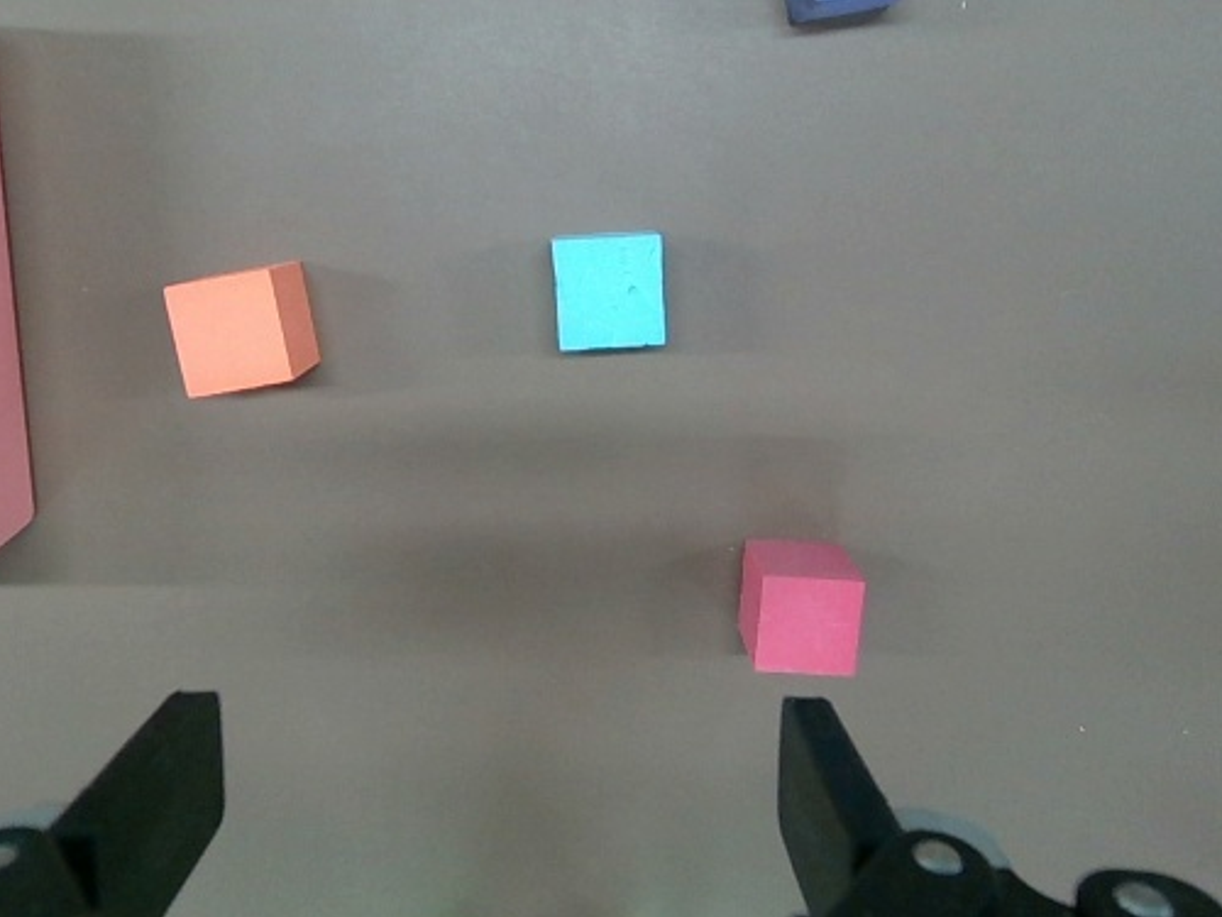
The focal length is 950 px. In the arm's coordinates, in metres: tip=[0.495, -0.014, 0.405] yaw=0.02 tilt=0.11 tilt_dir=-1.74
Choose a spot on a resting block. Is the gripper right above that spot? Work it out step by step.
Resting block: pixel (805, 588)
Going straight down, the gripper lands at: (559, 347)
Offset right in the picture ≈ 0.135 m
Offset up in the picture ≈ -0.138 m
Picture right, in the arm's axes = (cos(yaw), sin(yaw)) = (cos(0.02), sin(0.02)) = (1.000, 0.020)
Picture up, in the arm's axes = (-sin(yaw), cos(yaw)) = (-0.020, 1.000)
Move = offset right × picture right + offset up × picture up = 0.135 × (1.000, 0.020) + (-0.138) × (-0.020, 1.000) = (0.138, -0.135) m
New position = tip + move = (0.495, -0.014) + (0.138, -0.135) = (0.633, -0.149) m
Distance to move = √(0.138² + (-0.135)²) = 0.193 m
Lined up (within 0.02 m)? 0.193 ≥ 0.02, so no
